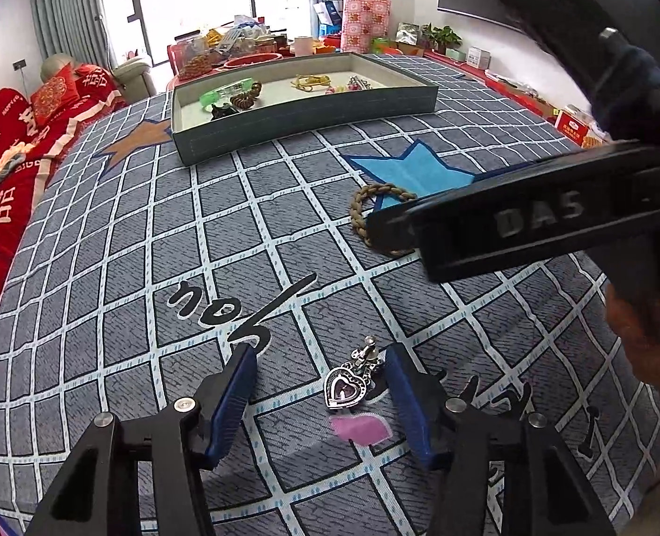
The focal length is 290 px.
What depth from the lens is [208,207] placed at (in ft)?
0.622

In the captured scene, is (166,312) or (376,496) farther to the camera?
(166,312)

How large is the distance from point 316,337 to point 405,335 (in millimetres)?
42

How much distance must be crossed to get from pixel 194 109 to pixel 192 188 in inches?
7.86

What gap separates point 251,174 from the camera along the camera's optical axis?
0.211 meters

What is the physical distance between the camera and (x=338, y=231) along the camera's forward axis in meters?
0.173

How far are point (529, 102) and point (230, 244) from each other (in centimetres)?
173.7

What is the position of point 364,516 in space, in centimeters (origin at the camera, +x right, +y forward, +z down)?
(1.4, 8.2, 9.7)

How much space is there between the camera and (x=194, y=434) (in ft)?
0.213

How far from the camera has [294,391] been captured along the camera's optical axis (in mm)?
116

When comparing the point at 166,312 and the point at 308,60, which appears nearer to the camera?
the point at 166,312

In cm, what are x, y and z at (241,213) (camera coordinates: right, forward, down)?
(-5.9, 18.4, -3.7)

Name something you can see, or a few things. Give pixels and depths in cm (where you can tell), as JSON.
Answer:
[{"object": "bracelet", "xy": [364, 216]}, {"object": "cluttered table", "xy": [242, 43], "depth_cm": 92.2}, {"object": "grey checked cloth", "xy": [130, 282], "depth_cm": 15.0}, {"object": "silver heart pendant", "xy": [348, 385], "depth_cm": 11.5}]

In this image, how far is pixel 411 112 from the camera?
0.288 metres

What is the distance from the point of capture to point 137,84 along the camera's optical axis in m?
1.603

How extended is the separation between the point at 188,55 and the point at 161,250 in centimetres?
140.9

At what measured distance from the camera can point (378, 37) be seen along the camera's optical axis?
1997mm

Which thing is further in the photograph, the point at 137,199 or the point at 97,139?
the point at 97,139
